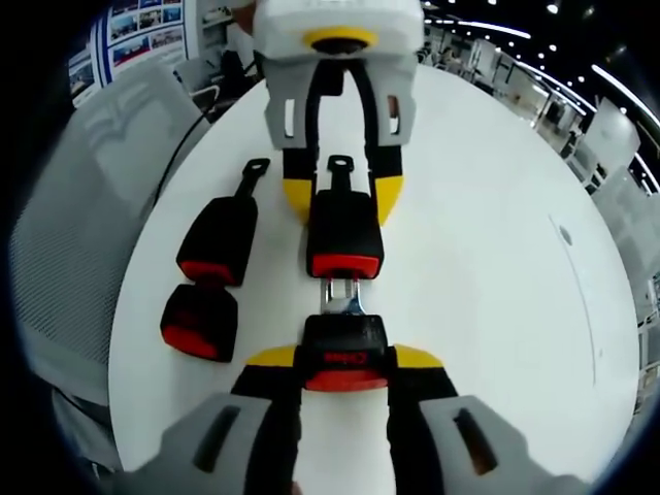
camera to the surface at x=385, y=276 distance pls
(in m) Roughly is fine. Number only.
0.16
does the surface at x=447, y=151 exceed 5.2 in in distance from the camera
yes
